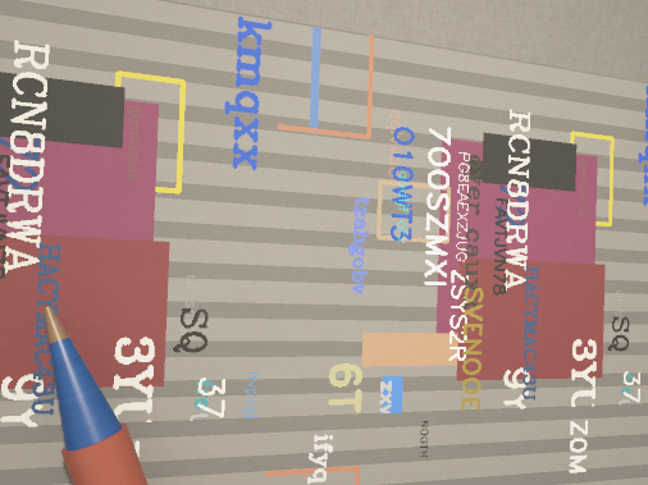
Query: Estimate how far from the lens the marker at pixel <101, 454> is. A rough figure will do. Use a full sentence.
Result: The marker at pixel <101, 454> appears at a camera distance of 15 centimeters.
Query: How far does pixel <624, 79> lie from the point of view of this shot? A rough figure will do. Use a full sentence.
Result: The picture puts pixel <624, 79> at a depth of 22 centimeters.
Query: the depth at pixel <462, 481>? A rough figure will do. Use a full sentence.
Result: Pixel <462, 481> lies at roughly 19 centimeters from the camera.
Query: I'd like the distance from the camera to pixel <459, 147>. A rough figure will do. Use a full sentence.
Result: The distance between the camera and pixel <459, 147> comes out to 20 centimeters.
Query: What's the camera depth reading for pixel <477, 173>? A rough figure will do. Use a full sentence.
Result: The z-distance from the camera to pixel <477, 173> is 20 centimeters.
